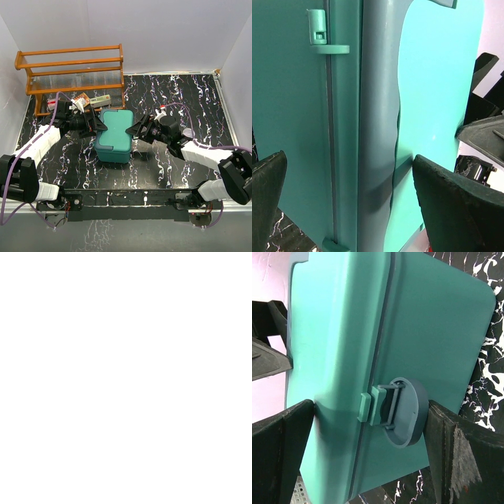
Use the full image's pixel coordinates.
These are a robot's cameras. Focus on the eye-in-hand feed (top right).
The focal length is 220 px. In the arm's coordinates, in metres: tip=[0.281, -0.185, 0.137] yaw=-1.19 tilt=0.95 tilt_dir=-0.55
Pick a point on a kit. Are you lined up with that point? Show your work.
Kit: at (287, 105)
Where the gripper would land, going straight down: (347, 157)
Error right in the image: about -0.021 m
Error up in the image: about 0.034 m
Image right, in the arm's axes = (cos(yaw), sin(yaw)) = (cos(-1.19), sin(-1.19)) = (0.372, -0.928)
Image up, in the arm's axes = (-sin(yaw), cos(yaw)) = (0.928, 0.372)
Move = error right * image right + error up * image up = -0.021 * (0.372, -0.928) + 0.034 * (0.928, 0.372) = (0.024, 0.032) m
Goal = tip + move = (0.281, -0.185) + (0.024, 0.032) = (0.305, -0.153) m
Distance to move = sqrt(0.024^2 + 0.032^2) = 0.040 m
Lined up (within 0.02 m)? 0.040 >= 0.02, so no
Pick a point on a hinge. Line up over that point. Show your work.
Hinge: at (321, 34)
Where the gripper would land, going straight down: (347, 157)
Error right in the image: about -0.026 m
Error up in the image: about 0.075 m
Image right, in the arm's axes = (cos(yaw), sin(yaw)) = (cos(-1.19), sin(-1.19)) = (0.372, -0.928)
Image up, in the arm's axes = (-sin(yaw), cos(yaw)) = (0.928, 0.372)
Move = error right * image right + error up * image up = -0.026 * (0.372, -0.928) + 0.075 * (0.928, 0.372) = (0.060, 0.052) m
Goal = tip + move = (0.281, -0.185) + (0.060, 0.052) = (0.341, -0.133) m
Distance to move = sqrt(0.060^2 + 0.052^2) = 0.079 m
Lined up before the move (within 0.02 m)? 0.079 >= 0.02, so no
